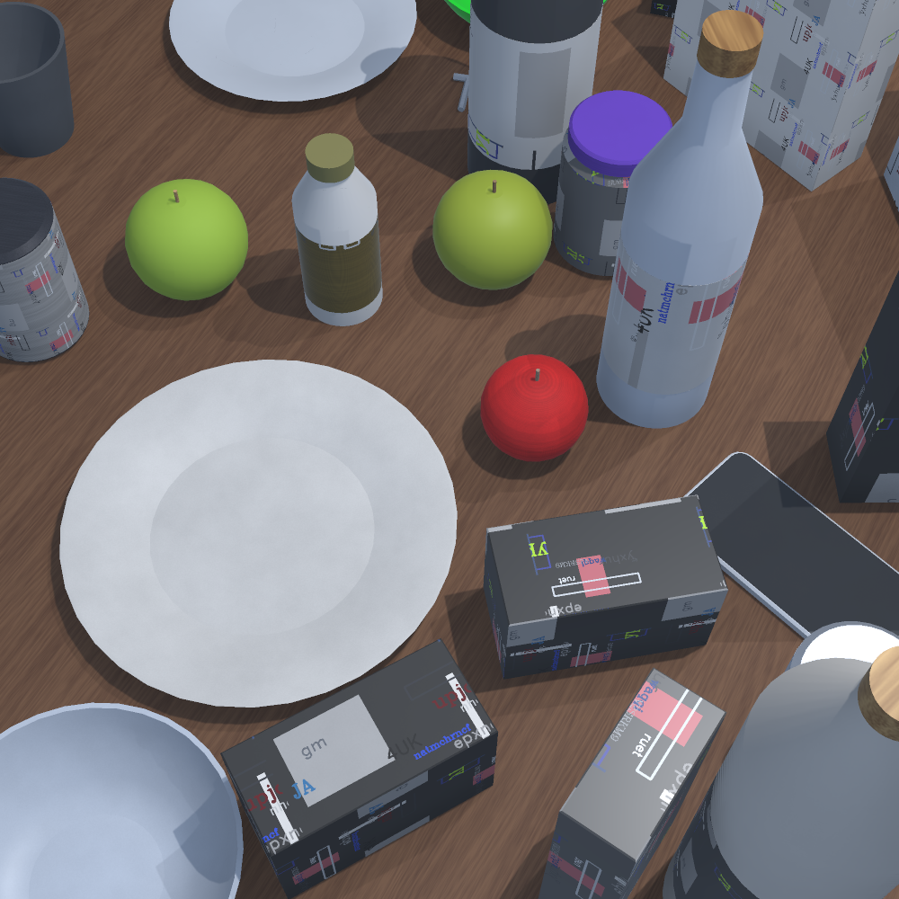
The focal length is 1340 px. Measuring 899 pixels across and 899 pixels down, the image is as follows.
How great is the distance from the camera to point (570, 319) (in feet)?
3.085

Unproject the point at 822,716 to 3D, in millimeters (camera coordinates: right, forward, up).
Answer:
(139, 498, -99)

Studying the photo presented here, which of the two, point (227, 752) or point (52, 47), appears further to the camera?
point (52, 47)

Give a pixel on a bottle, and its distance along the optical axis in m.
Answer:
(337, 235), 0.856 m

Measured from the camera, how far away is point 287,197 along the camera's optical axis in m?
1.001

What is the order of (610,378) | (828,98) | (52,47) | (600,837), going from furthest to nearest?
(52,47)
(828,98)
(610,378)
(600,837)

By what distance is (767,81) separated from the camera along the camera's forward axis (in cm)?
97.6

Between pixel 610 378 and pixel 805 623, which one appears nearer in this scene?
pixel 805 623

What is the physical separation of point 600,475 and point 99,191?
0.438 metres

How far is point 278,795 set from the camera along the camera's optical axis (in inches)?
26.37

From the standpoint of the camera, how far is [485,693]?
79.2 cm

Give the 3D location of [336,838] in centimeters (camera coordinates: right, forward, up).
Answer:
(-5.8, 68.6, -20.0)

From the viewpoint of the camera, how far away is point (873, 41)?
2.940ft

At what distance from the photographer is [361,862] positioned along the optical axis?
739 mm

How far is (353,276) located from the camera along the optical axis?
89.4 centimetres

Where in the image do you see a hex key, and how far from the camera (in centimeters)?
(464, 90), 105.5 centimeters

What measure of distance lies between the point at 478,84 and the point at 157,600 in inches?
16.19

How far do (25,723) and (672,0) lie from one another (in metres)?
0.755

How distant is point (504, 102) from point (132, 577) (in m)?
0.403
